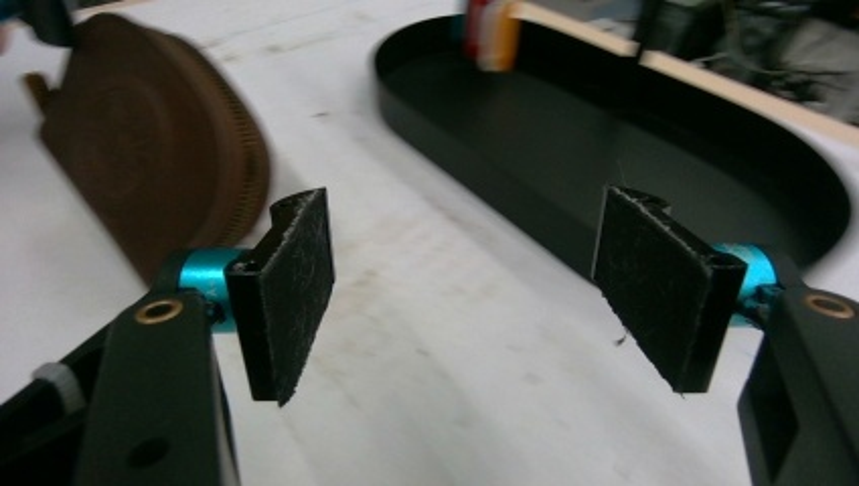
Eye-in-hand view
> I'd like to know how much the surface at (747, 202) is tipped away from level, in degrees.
3
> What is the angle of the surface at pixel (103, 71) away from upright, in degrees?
36
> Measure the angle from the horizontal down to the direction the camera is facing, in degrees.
47
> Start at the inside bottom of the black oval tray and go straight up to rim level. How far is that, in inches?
1
